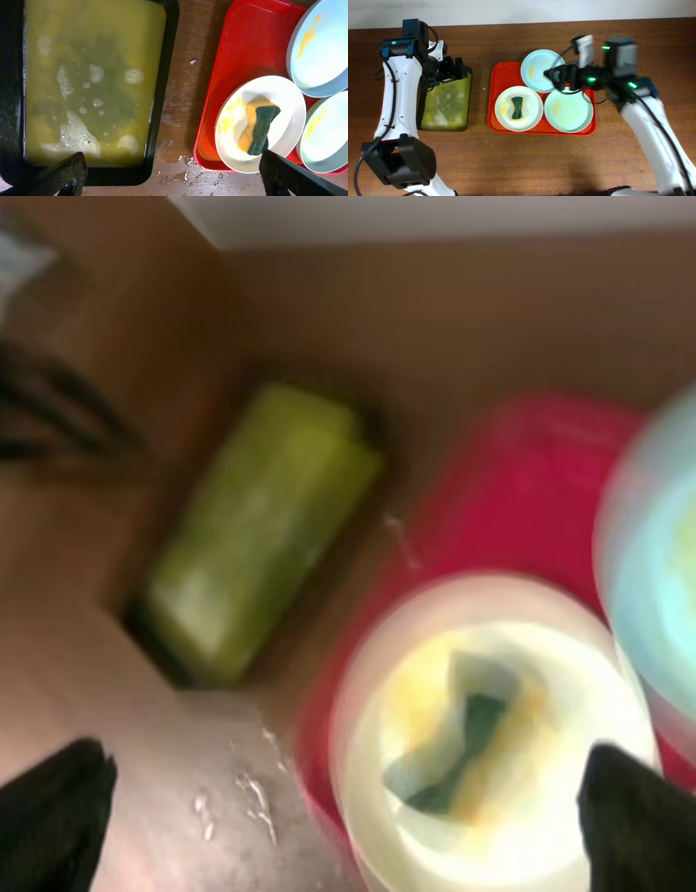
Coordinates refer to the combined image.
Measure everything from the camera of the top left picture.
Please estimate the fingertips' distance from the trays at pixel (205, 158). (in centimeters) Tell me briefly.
The separation between the fingertips and the trays at pixel (205, 158) measures 25.0 cm.

